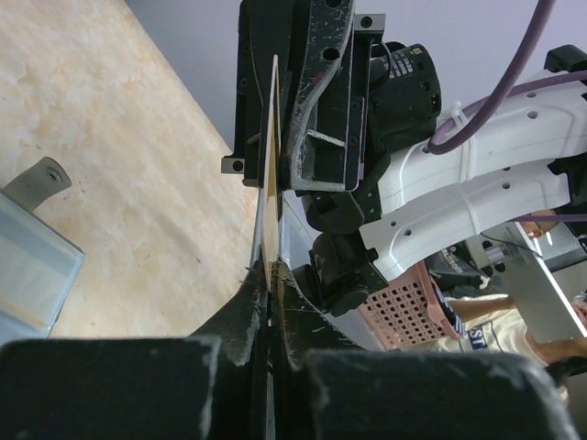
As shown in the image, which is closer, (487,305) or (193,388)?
(193,388)

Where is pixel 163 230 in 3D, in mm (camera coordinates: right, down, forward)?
(-124, 10, 371)

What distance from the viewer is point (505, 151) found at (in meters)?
0.344

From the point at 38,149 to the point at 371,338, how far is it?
2.609ft

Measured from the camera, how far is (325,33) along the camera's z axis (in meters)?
0.188

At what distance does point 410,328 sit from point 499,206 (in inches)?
23.61

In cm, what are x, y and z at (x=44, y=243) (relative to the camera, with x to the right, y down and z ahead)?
(-15.0, 1.4, 22.8)

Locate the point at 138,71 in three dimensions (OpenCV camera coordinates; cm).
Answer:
(-18.8, -18.0, 46.5)

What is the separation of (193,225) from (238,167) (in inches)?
8.72

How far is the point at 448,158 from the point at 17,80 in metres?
0.346

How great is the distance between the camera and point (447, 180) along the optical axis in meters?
0.358

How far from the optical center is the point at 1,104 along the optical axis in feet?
0.848

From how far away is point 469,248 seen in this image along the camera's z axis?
1002mm

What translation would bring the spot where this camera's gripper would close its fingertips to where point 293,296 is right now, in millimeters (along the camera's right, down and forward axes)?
(9, 1, -44)

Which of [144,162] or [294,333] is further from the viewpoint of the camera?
[144,162]

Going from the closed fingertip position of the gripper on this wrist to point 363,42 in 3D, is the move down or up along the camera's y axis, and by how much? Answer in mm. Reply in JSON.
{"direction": "up", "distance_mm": 118}

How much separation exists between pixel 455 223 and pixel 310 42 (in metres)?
0.291

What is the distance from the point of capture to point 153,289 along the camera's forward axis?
1.054 feet

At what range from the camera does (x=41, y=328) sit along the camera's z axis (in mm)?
207

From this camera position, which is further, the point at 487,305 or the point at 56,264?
the point at 487,305

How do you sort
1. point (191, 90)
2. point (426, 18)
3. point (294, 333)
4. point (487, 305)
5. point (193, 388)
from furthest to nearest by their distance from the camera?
1. point (487, 305)
2. point (191, 90)
3. point (426, 18)
4. point (294, 333)
5. point (193, 388)

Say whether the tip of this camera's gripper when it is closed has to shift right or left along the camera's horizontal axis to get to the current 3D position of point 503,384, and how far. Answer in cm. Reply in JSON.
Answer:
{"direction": "right", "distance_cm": 2.6}

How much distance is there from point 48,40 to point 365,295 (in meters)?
0.396

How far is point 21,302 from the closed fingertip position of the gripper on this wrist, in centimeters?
14.9

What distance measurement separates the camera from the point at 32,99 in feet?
0.942

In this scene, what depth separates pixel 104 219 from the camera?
0.995 feet

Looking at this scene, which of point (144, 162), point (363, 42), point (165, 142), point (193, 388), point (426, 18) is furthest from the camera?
point (426, 18)
